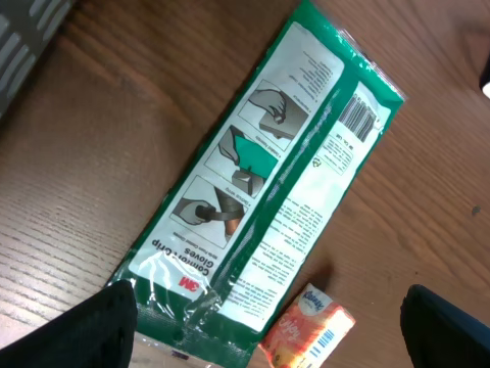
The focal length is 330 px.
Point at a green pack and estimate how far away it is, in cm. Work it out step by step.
Pixel: (217, 255)
Endpoints: (164, 343), (357, 47)
Size in the image = sqrt((357 - 164)^2 + (343 - 47)^2) = 353 px
Physical size ≈ 30.5 cm
Distance from the camera = focal length * physical size / size in the image = 330 * 30.5 / 353 = 28.5 cm
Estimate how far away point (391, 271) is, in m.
0.356
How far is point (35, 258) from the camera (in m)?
0.230
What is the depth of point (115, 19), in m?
0.238
